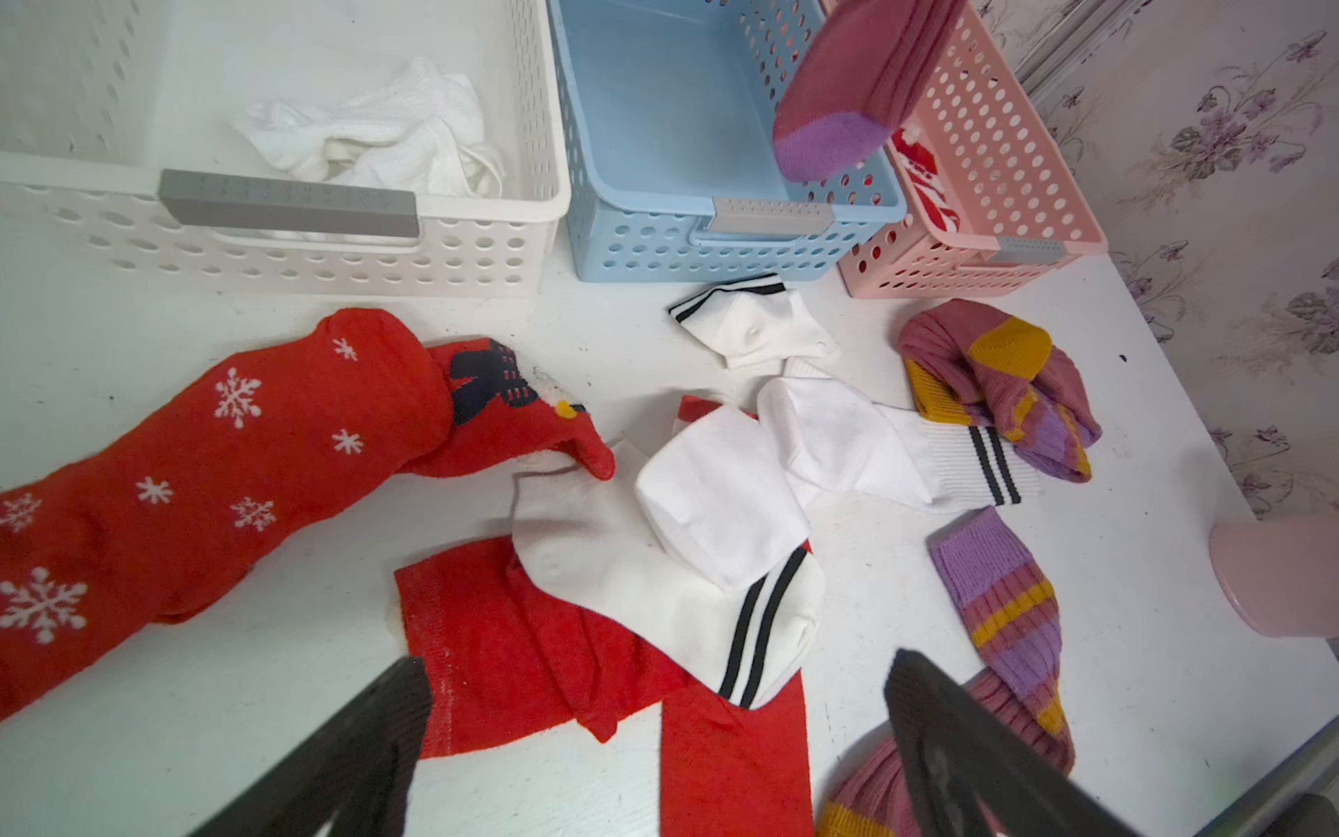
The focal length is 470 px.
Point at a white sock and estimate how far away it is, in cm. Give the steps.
Pixel: (588, 547)
Edges: (521, 478), (807, 647)
Apparent span = sqrt((807 - 521)**2 + (647 - 478)**2) = 332 px
Real span ~ 16.5 cm
Distance = focal length * real span / apparent span = 470 * 16.5 / 332 = 23.4 cm
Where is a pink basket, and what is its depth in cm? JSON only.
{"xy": [1011, 190], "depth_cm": 43.9}
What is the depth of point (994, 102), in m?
0.45
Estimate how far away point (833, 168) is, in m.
0.31
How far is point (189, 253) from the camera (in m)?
0.20
